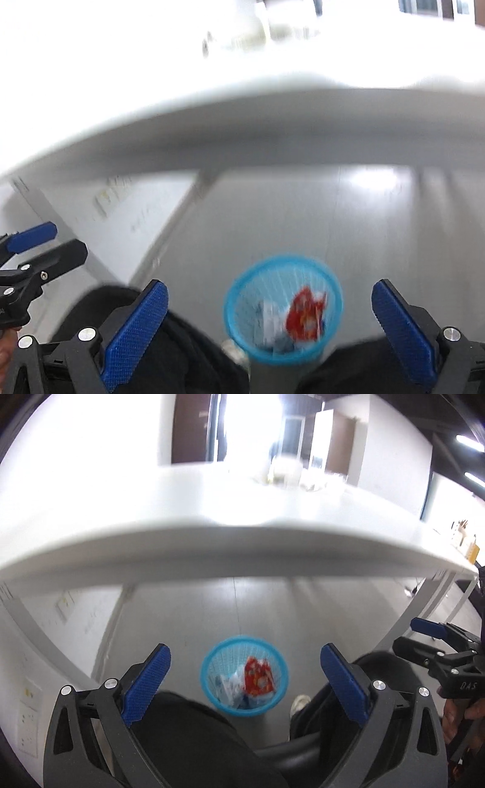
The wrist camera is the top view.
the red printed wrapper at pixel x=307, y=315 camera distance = 0.54m
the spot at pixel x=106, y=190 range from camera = 0.85m
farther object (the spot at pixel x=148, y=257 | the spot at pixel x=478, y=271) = the spot at pixel x=148, y=257
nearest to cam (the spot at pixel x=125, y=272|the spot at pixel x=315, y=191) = the spot at pixel x=125, y=272
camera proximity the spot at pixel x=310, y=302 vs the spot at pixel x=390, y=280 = the spot at pixel x=310, y=302
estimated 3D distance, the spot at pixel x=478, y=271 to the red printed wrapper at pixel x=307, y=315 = 0.68m
